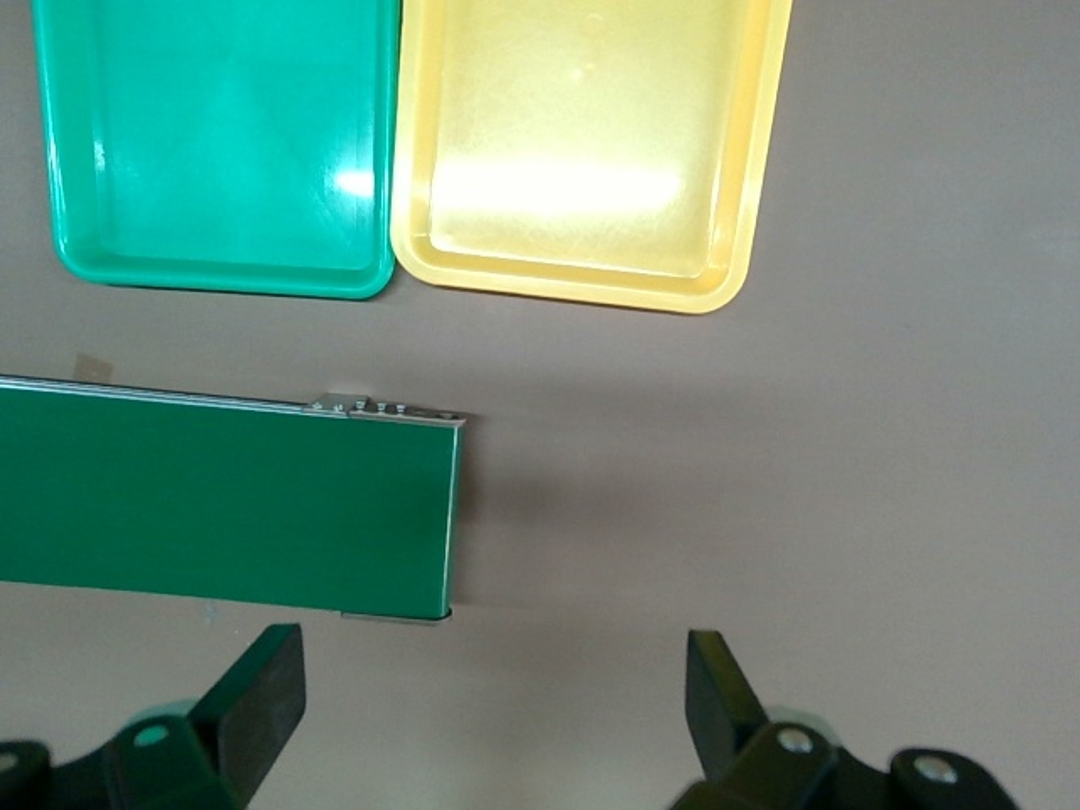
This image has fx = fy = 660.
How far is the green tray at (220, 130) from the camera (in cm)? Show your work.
Physical size: about 24.7 cm
Edge pixels: (46, 149), (390, 149)
Apparent size = 390 - 46 = 344 px
Depth = focal length * physical size / apparent size = 660 * 24.7 / 344 = 47.4 cm
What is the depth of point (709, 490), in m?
0.54
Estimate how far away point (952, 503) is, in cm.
54.5
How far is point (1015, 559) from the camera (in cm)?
55.4
